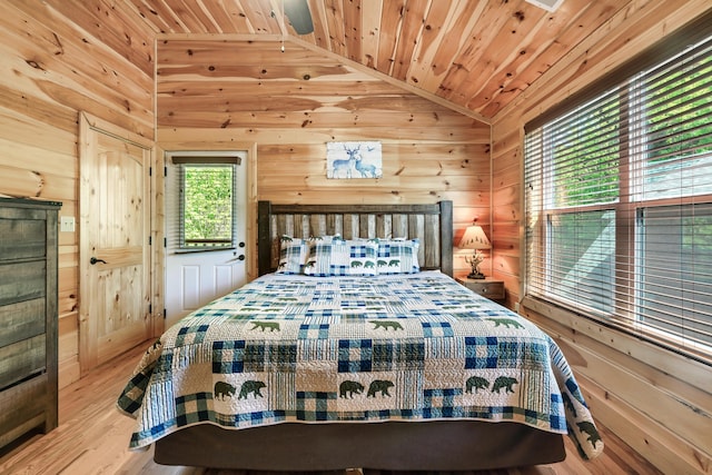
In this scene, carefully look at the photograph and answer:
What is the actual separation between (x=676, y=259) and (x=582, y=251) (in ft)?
2.10

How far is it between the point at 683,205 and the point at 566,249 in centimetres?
87

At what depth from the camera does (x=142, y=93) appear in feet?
10.3

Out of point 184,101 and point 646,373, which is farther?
point 184,101

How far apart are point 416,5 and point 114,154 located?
2.85 metres

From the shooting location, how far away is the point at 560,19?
193 cm

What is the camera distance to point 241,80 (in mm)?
3379

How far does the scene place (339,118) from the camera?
338 centimetres

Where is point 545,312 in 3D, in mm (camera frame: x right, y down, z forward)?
(1482, 582, 2410)

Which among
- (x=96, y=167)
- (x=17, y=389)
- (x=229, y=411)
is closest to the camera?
(x=229, y=411)

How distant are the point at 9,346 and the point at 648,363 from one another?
3211mm

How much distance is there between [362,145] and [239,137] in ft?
4.41

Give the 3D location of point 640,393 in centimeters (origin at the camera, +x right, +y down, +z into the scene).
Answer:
(148, 81, 161)

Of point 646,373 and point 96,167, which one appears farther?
point 96,167

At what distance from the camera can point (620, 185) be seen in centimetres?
177

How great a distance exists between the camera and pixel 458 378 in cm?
132

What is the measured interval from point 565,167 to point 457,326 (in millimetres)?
1662

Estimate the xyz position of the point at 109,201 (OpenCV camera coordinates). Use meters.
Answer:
(-2.20, -0.32, 2.76)

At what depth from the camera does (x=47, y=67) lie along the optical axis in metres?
2.15

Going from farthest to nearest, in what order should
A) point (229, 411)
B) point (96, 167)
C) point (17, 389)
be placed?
point (96, 167) → point (17, 389) → point (229, 411)

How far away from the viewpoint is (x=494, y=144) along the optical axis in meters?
3.34

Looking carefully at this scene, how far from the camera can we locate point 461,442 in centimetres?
136

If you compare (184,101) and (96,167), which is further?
(184,101)
